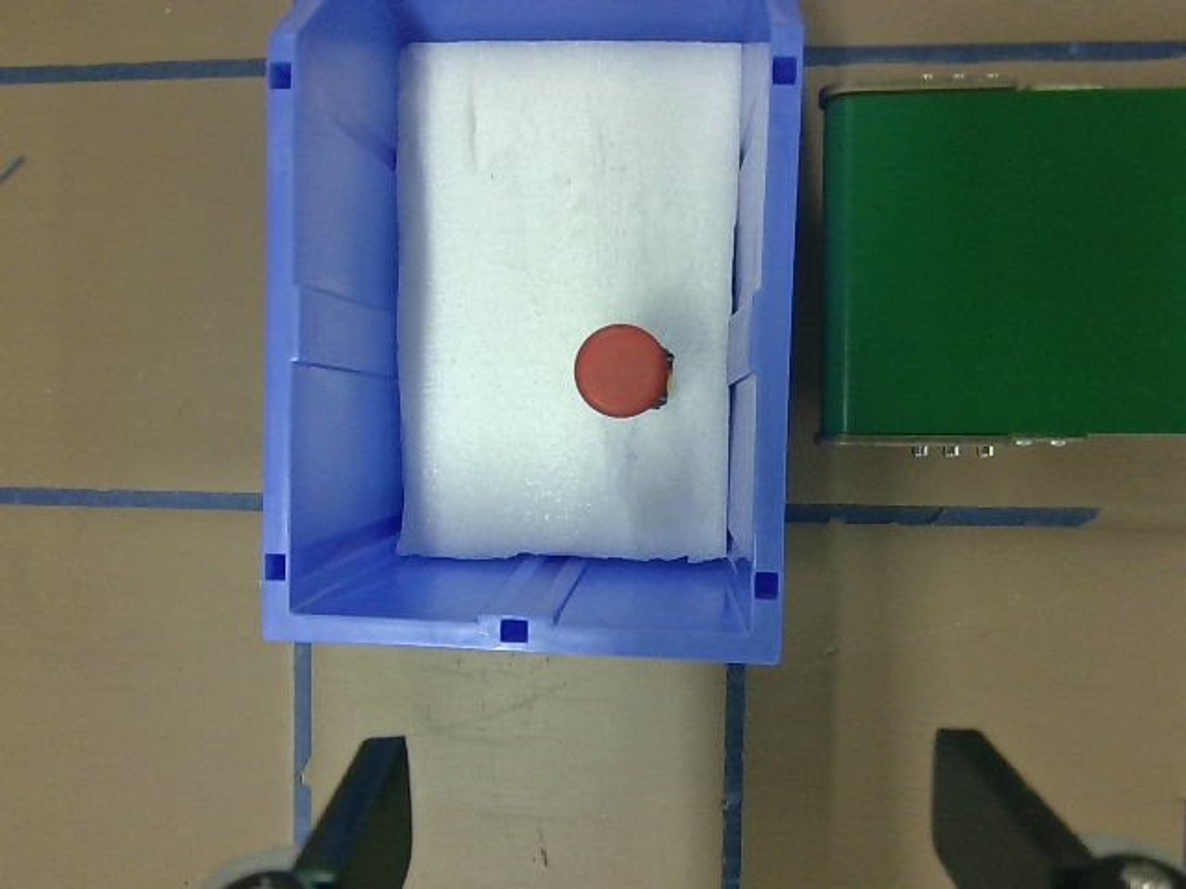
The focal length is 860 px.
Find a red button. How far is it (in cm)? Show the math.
Pixel: (623, 365)
Endpoints: (575, 365), (667, 376)
Apparent size = √((667 - 575)² + (376 - 365)²) = 93 px
Actual size ≈ 3.8 cm
Distance = focal length · actual size / apparent size = 860 · 3.8 / 93 = 35.1 cm
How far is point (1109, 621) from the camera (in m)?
0.444
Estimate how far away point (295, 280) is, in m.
0.333
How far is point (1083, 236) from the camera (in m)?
0.369
